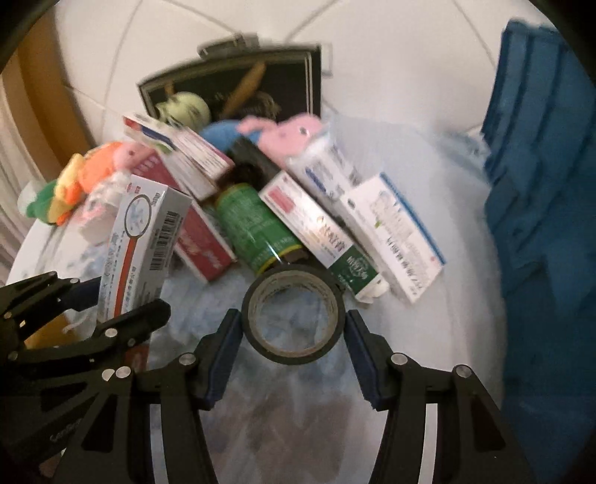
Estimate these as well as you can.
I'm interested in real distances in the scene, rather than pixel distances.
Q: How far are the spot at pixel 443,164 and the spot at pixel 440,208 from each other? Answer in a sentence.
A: It comes to 13.5 cm.
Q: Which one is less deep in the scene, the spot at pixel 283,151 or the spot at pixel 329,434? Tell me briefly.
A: Closer: the spot at pixel 329,434
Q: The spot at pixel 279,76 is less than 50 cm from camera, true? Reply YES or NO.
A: YES
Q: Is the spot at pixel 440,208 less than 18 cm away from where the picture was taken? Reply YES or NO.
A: NO
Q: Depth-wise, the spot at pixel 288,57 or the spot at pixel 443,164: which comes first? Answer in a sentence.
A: The spot at pixel 288,57 is closest.
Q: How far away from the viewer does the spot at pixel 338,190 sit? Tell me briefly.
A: Close to 22.8 cm.
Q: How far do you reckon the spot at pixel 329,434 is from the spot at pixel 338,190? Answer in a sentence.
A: My estimate is 22.9 cm.
